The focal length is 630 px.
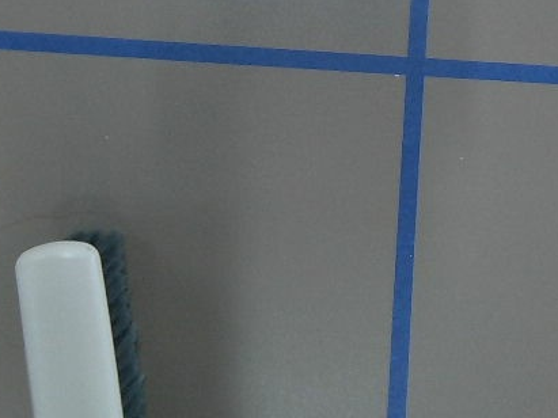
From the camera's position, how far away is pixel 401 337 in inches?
13.27

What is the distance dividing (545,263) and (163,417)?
0.219 m

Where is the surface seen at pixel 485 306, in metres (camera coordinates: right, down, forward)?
(0.110, 0.052, 0.336)

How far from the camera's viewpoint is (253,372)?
0.339 m

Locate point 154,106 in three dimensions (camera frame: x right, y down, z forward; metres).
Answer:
(-0.066, -0.054, 0.333)

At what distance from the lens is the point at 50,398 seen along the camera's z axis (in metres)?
0.295

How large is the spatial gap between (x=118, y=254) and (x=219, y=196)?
0.061 m

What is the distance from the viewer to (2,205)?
13.26 inches

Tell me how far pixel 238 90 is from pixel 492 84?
0.447ft

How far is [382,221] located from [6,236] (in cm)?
19.8

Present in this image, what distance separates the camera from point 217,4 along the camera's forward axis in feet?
1.080

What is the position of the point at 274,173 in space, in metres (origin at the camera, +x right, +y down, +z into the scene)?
(-0.002, -0.019, 0.334)

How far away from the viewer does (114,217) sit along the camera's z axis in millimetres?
336

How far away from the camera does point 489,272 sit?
335 mm

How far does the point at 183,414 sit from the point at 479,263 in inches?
6.93

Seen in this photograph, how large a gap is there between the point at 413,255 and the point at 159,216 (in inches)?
5.37

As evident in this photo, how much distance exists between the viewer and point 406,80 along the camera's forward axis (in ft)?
1.082

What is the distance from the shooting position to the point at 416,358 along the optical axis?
1.107 feet
